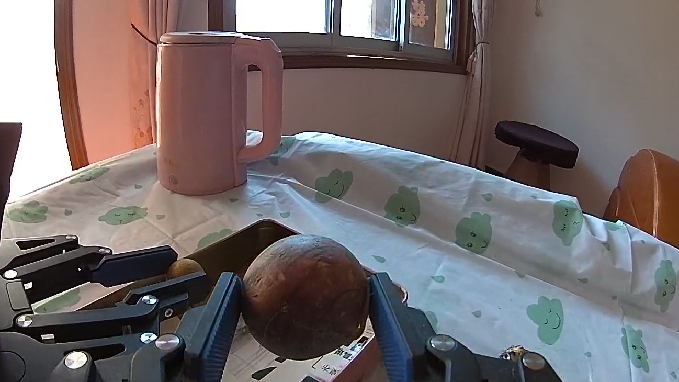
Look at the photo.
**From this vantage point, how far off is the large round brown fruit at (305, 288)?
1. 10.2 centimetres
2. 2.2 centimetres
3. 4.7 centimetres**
1

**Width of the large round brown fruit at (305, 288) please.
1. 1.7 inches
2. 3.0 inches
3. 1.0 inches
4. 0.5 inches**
1

